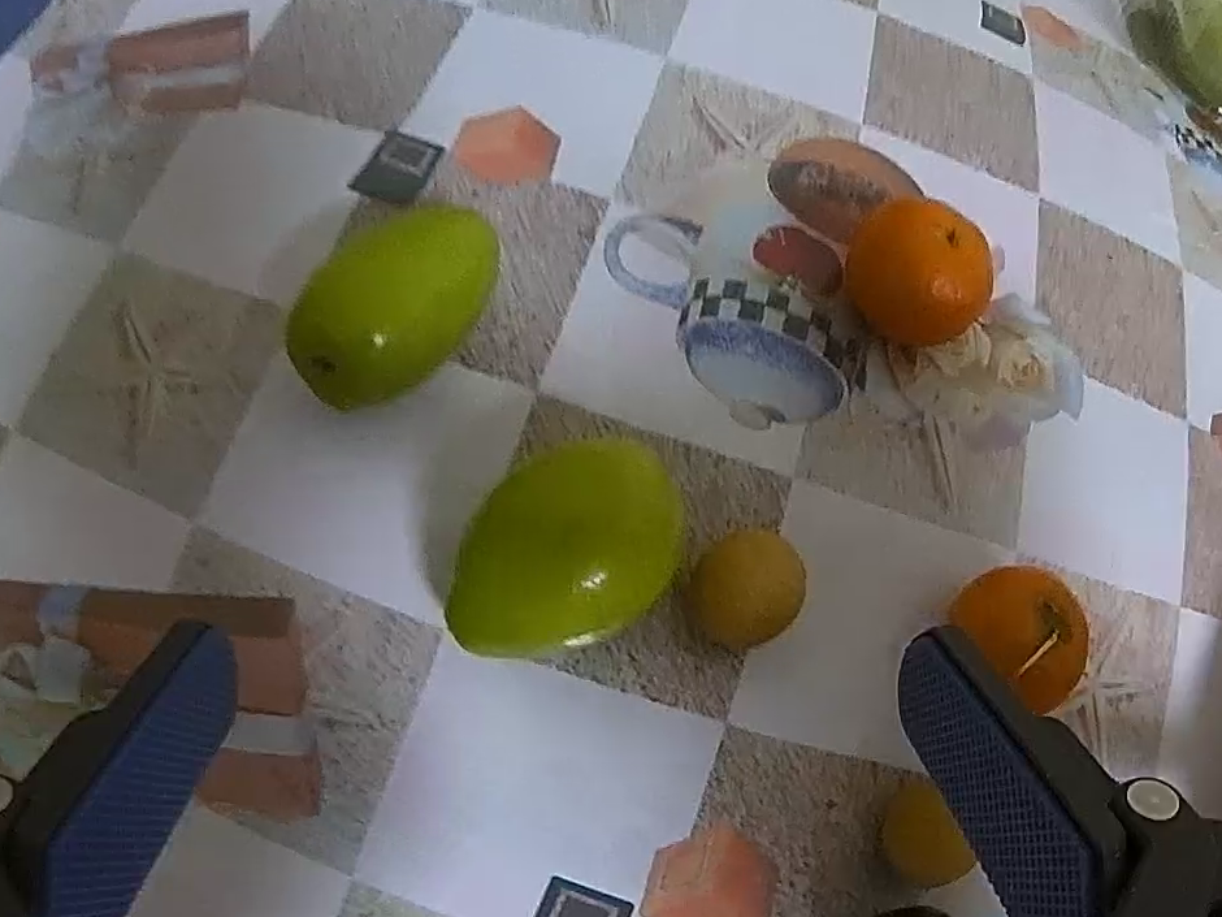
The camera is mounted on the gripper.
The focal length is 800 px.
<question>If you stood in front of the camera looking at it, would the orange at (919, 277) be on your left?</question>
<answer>yes</answer>
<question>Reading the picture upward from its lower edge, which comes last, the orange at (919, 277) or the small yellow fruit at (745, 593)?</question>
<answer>the orange</answer>
